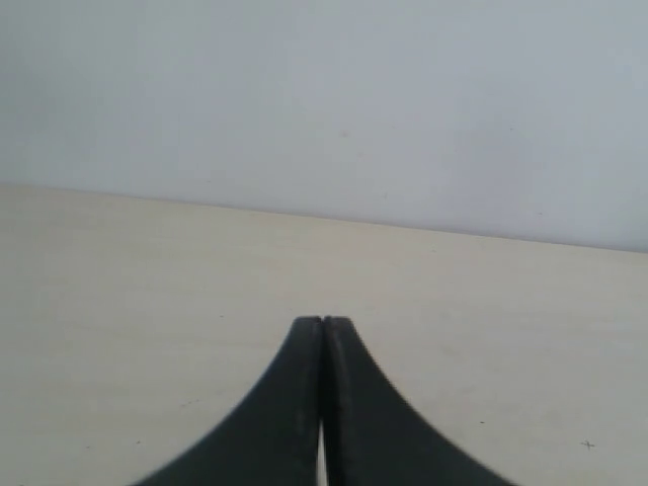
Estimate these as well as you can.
The z-distance from the camera to the table near (122, 304) is 46.3 cm.
Going straight from the table near (122, 304) to the point at (65, 147) covers 27.2 cm.
The vector from the point at (27, 248) to the point at (241, 188) has a length of 26.5 cm.
The camera depth at the point at (65, 147) is 62.8 cm.
Measured from the camera, the point at (27, 248) is 51.7 cm away.
